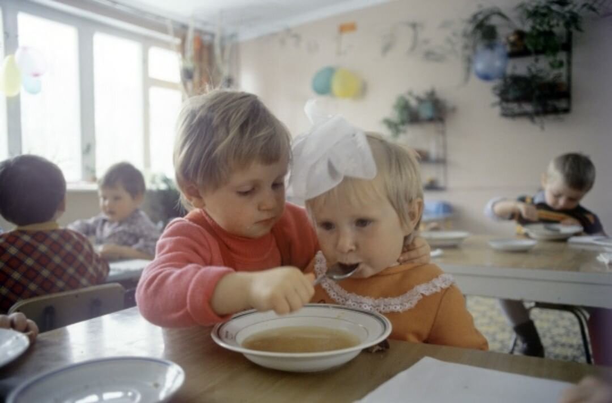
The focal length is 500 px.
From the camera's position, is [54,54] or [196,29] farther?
[196,29]

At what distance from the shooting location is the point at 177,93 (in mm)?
6203

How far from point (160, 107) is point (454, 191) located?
3.51 metres

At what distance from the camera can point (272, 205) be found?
1006 mm

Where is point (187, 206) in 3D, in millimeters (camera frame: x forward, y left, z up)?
(1175, 278, -11)

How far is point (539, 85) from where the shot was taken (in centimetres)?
453

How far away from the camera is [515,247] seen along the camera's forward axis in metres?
1.94

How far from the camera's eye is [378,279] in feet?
3.36

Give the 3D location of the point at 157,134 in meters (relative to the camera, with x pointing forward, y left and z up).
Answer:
(5.96, 1.76, 0.80)

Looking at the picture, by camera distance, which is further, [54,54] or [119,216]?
[54,54]

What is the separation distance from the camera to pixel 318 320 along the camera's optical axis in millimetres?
828

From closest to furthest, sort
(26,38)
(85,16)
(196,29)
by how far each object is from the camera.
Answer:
(26,38)
(85,16)
(196,29)

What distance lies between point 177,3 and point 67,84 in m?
1.52

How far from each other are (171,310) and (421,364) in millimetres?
358

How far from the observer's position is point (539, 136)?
186 inches

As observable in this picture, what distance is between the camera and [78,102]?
4953mm

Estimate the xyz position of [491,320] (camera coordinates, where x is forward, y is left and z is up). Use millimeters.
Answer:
(3480, -1287, -827)

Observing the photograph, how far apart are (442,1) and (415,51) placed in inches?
21.4

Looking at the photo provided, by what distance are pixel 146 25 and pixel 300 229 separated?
205 inches

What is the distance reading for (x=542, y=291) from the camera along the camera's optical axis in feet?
5.16

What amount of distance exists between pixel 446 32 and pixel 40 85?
383 cm

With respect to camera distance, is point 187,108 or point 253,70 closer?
point 187,108

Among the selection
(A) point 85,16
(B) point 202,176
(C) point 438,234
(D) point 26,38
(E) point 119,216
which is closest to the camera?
(B) point 202,176
